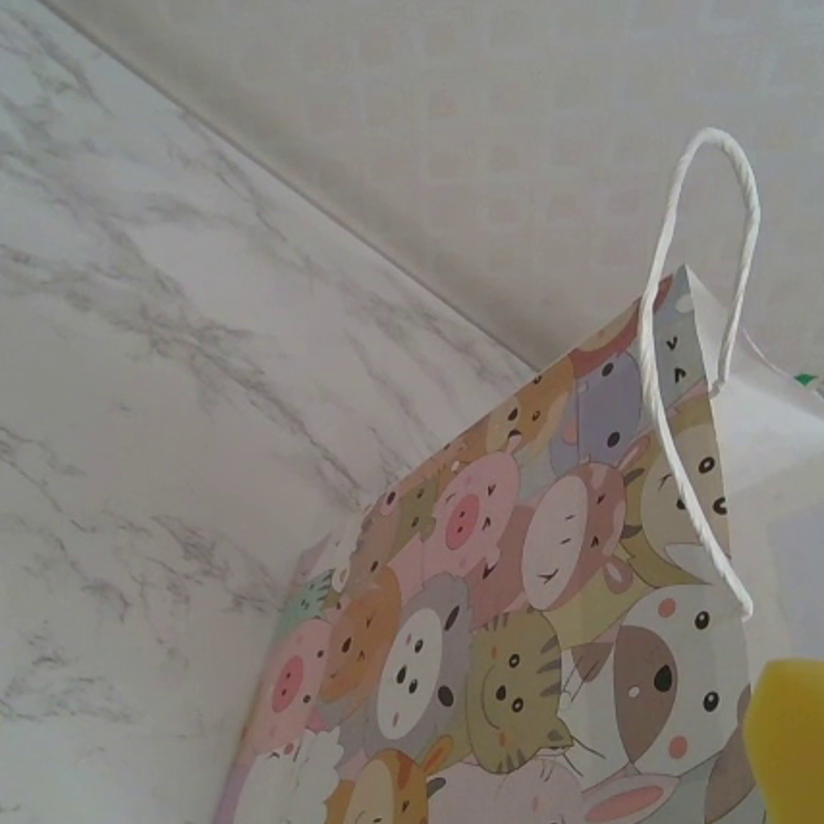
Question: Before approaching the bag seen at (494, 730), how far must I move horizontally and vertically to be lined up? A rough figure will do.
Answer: 4 centimetres right and 11 centimetres down.

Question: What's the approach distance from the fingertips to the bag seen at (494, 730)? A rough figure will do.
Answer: About 9 centimetres.

